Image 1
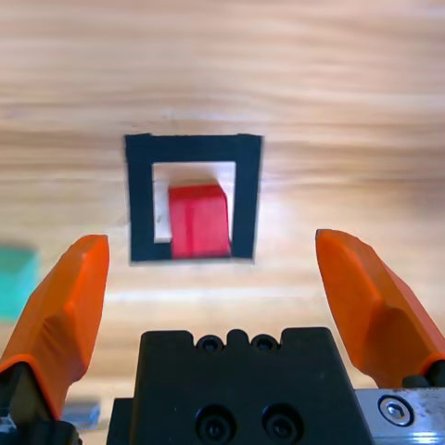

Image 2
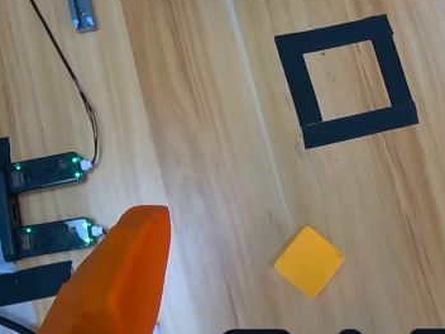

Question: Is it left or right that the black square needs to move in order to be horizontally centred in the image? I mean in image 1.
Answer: right

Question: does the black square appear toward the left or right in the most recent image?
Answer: right

